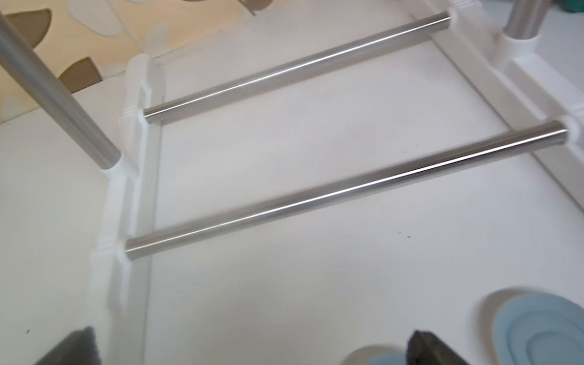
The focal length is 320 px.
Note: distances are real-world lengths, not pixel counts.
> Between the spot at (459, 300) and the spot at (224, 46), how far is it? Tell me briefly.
roughly 16in
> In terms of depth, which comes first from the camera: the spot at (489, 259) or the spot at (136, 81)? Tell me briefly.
Looks like the spot at (489, 259).
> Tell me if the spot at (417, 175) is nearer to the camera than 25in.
yep
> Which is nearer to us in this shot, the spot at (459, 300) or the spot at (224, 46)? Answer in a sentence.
The spot at (459, 300) is the nearer one.
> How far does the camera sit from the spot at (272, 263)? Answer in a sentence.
I'd say 11in.
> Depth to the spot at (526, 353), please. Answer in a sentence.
It's 8in away.
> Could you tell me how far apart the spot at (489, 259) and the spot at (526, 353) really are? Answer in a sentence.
That's roughly 2in.
